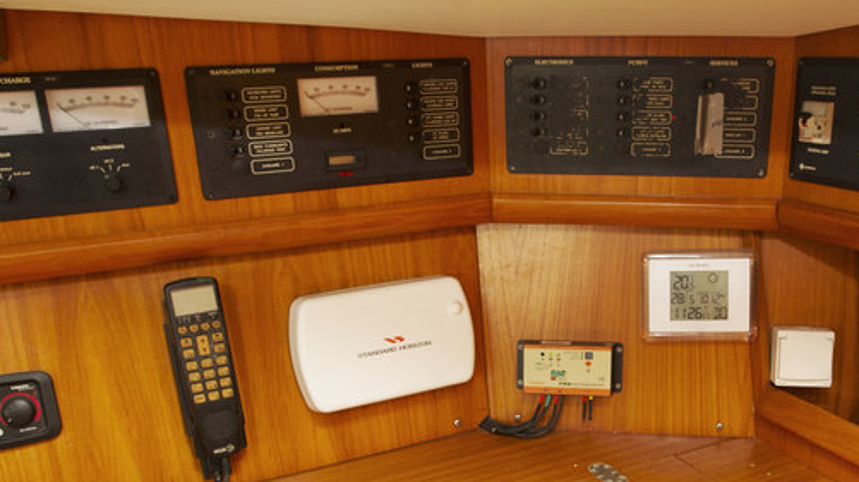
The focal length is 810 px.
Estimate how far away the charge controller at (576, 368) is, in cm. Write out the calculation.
Edges: (516, 367), (622, 370)
True size ≈ 15.3 cm
Size in the image = √((622 - 516)² + (370 - 367)²) = 106 px
Depth = focal length · true size / size in the image = 810 · 15.3 / 106 = 116.9 cm
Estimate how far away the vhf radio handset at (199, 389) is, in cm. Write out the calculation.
Edges: (185, 278), (224, 467)
True size ≈ 23.0 cm
Size in the image = √((224 - 185)² + (467 - 278)²) = 193 px
Depth = focal length · true size / size in the image = 810 · 23.0 / 193 = 96.5 cm
